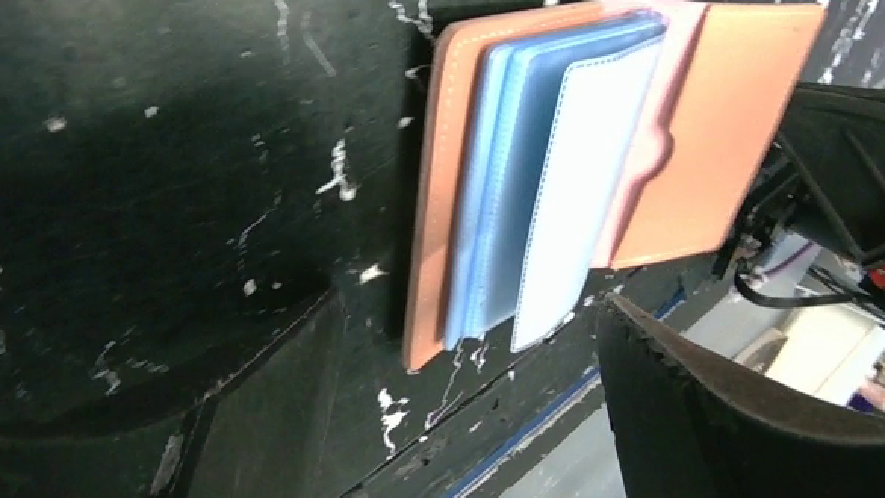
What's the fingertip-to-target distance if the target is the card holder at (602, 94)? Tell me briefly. The gap between the jaw tips and the card holder at (602, 94) is about 62 mm.
